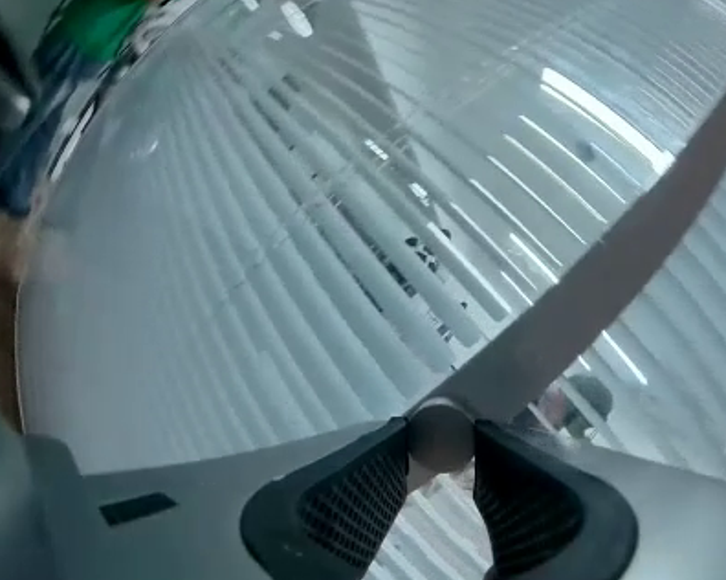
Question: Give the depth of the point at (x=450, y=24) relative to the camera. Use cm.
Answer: 19.3 cm

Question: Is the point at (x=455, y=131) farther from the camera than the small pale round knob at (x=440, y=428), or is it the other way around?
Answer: the point at (x=455, y=131)

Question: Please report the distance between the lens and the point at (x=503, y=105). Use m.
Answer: 0.152 m

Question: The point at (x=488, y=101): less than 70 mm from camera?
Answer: no

